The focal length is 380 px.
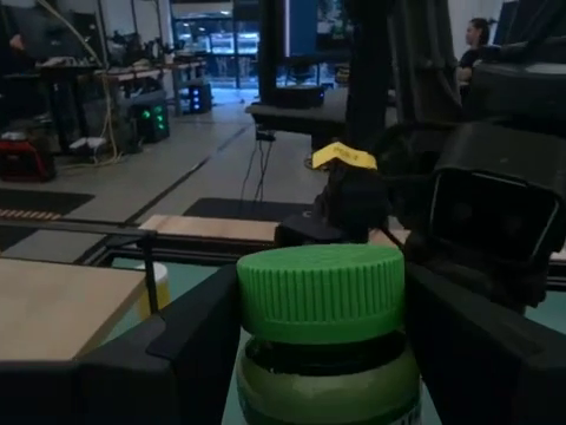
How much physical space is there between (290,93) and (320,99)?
85 mm

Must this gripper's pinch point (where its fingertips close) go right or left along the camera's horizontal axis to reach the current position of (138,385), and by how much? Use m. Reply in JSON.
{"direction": "left", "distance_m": 0.030}

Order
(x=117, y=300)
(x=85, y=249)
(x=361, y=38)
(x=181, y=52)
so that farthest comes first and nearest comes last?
(x=181, y=52), (x=85, y=249), (x=361, y=38), (x=117, y=300)

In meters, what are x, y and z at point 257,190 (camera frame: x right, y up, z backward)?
(-0.207, 0.178, -3.135)

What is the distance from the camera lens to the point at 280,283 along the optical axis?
0.086 m

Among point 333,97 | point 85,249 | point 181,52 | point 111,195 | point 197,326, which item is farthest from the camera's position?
point 181,52

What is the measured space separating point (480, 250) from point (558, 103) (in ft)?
0.270

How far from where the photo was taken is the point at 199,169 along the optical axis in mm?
3649

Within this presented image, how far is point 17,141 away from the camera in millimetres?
3283

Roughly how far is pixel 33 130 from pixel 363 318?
4.417 m

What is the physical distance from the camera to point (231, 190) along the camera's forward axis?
10.420ft

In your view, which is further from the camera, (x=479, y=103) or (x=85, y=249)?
(x=85, y=249)

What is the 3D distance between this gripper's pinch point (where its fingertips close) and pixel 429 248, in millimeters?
94

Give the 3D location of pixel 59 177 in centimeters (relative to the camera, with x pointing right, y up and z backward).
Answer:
(-203.5, 31.6, -347.1)

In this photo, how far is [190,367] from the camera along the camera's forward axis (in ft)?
0.216

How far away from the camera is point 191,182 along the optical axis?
3349 mm

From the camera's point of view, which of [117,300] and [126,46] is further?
[126,46]

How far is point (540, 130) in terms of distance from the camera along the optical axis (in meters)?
0.187

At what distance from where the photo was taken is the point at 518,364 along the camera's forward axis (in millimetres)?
57

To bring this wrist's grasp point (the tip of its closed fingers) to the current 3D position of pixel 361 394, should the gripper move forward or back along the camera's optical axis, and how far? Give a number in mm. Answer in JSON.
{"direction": "back", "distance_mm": 27}

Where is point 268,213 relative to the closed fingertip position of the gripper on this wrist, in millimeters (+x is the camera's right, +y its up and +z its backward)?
(-118, 15, -2661)

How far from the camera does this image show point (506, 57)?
0.655 feet

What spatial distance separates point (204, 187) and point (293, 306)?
3.223 m

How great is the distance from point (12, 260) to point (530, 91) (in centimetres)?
38.5

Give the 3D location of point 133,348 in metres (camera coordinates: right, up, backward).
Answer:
(-0.024, -0.022, -0.061)

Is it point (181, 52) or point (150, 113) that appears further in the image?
point (181, 52)
